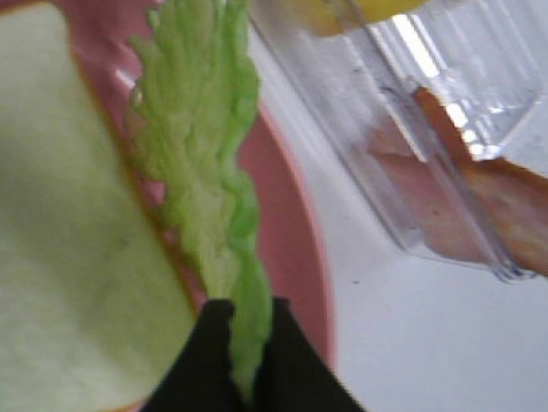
- range delta point 541,150 minus point 290,255: 0.072 m
- point 275,98 to point 478,71 dist: 0.109 m
- point 15,246 depth (from camera): 0.152 m
- far object point 276,70 vs point 173,287: point 276,70
